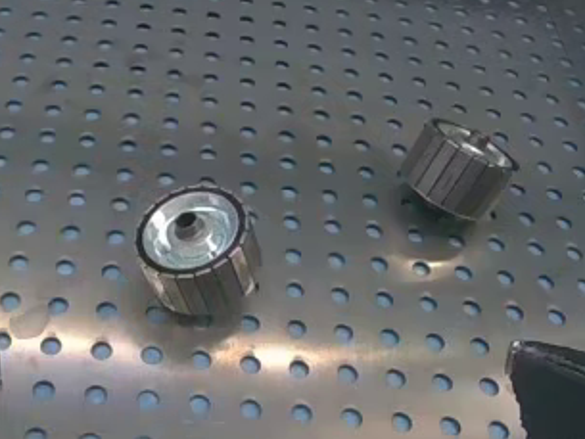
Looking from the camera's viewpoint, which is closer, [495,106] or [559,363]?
[559,363]

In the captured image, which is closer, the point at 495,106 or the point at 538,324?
the point at 538,324

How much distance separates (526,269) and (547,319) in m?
0.02

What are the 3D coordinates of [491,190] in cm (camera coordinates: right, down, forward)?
(7.4, -1.0, 30.4)

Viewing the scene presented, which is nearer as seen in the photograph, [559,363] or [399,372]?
[559,363]

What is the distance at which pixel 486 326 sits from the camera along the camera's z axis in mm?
290

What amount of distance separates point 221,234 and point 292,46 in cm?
16.6

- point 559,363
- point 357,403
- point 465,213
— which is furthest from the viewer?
point 465,213

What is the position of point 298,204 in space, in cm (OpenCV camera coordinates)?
(0.2, -0.6, 31.0)

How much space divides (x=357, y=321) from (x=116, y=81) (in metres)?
0.15

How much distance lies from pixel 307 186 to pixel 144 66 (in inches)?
3.85

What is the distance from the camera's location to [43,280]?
0.837 ft

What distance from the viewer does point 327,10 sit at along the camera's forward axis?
1.359ft

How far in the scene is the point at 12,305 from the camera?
0.25 metres

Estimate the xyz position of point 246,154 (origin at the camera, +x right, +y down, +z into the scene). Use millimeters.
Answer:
(-20, -27, 325)

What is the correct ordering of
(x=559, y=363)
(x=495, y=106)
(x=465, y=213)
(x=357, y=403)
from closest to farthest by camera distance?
(x=559, y=363), (x=357, y=403), (x=465, y=213), (x=495, y=106)

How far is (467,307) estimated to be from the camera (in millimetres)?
297

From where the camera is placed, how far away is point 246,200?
0.30 metres

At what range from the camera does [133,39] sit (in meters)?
0.36

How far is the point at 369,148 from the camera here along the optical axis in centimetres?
34.5

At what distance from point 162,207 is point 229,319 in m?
0.05

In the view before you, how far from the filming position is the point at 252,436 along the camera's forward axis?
0.23 metres

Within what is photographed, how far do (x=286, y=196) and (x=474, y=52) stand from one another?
6.32 inches
